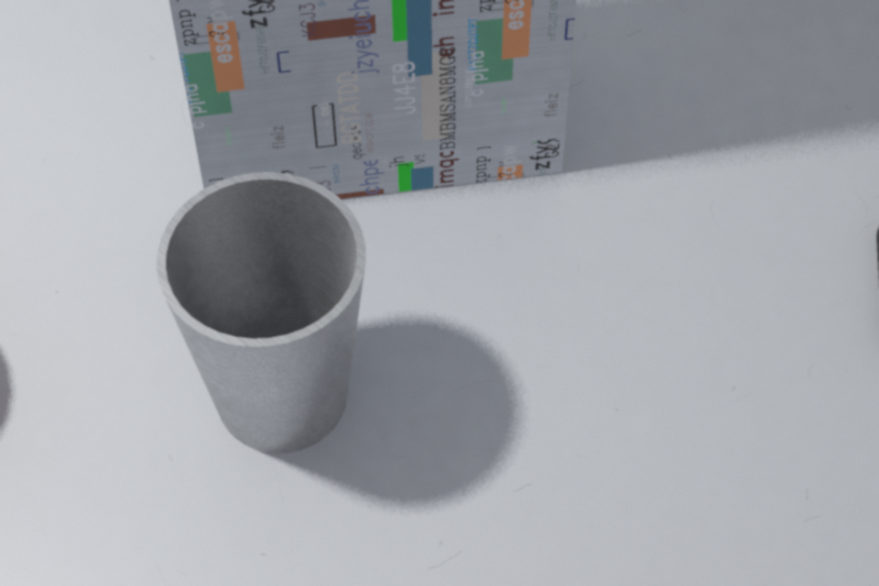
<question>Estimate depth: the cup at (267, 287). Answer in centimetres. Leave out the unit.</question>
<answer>69.9</answer>
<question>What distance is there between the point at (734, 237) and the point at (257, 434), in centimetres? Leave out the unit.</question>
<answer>20.5</answer>
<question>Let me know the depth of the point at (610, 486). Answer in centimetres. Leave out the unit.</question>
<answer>69.5</answer>
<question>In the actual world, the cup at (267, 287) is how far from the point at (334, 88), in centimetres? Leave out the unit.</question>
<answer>7.7</answer>
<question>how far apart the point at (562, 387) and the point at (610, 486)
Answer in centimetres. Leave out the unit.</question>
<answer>4.4</answer>
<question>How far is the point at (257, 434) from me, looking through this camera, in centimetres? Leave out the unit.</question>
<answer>68.8</answer>
